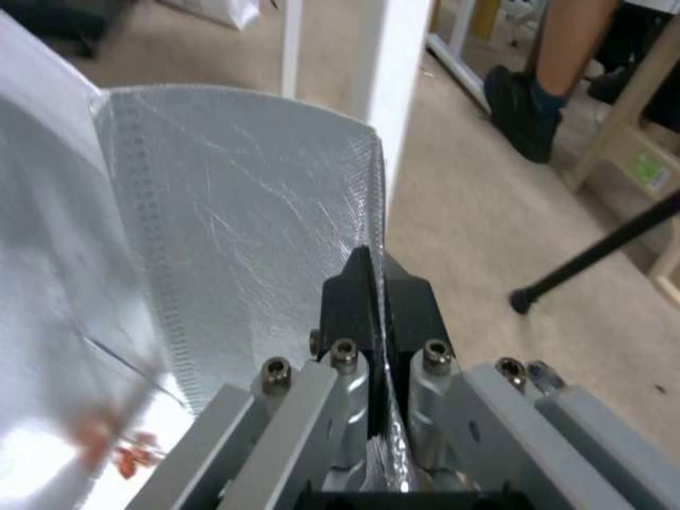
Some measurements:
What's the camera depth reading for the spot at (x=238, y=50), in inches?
39.0
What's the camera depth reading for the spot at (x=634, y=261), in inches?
26.3
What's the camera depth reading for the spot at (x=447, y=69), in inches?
47.9
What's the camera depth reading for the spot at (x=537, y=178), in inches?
32.2
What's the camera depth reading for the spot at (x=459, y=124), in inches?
36.8
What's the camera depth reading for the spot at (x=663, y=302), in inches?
24.1
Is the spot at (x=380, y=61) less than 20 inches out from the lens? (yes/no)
Yes.
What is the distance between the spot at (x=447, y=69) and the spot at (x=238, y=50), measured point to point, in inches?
28.0
